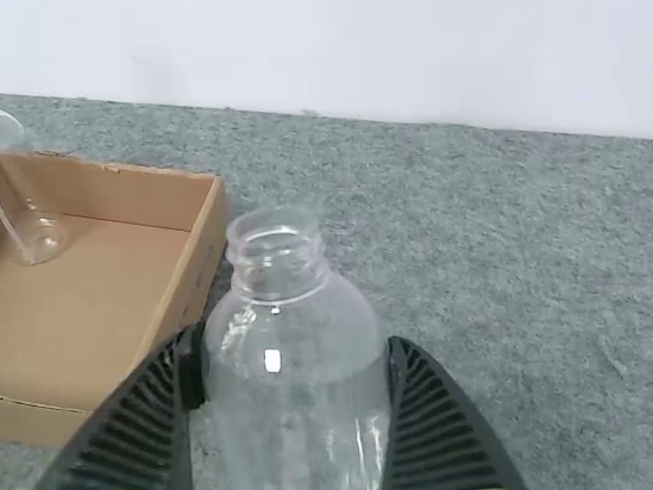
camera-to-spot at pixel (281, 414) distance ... 12.1 cm
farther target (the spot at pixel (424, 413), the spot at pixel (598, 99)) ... the spot at pixel (598, 99)
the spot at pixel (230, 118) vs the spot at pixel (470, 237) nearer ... the spot at pixel (470, 237)
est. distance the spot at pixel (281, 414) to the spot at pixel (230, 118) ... 33.6 cm
